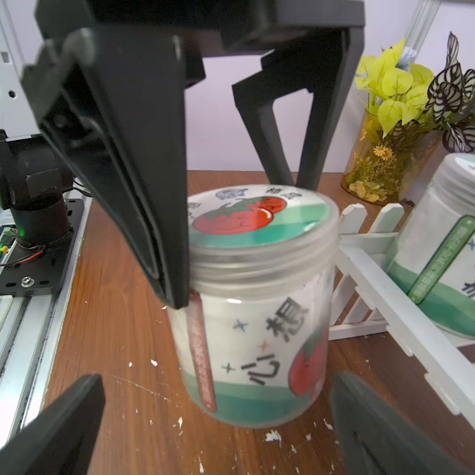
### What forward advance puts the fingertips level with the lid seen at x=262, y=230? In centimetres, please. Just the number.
2.9

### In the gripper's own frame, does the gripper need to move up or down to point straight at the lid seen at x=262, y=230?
up

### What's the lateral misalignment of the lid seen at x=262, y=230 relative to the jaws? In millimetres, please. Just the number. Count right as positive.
15

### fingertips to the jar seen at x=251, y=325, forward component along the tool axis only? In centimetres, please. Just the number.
1.5

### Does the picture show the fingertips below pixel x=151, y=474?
no

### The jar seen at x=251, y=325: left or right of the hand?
right

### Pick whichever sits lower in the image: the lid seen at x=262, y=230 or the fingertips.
the fingertips

